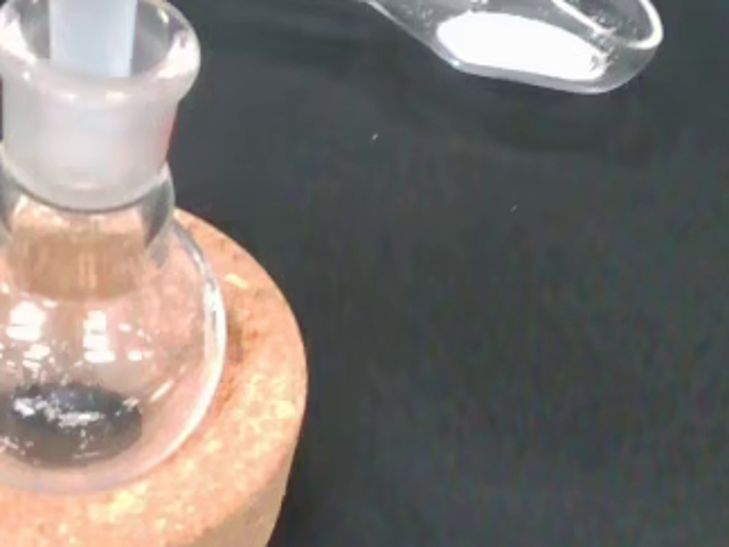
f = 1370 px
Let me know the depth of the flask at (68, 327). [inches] 7.6
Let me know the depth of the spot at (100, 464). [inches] 7.8
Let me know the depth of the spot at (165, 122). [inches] 7.0
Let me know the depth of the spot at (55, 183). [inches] 7.0
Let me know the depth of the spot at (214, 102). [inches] 12.2
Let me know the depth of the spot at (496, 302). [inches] 11.1
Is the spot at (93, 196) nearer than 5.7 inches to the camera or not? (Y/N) N.
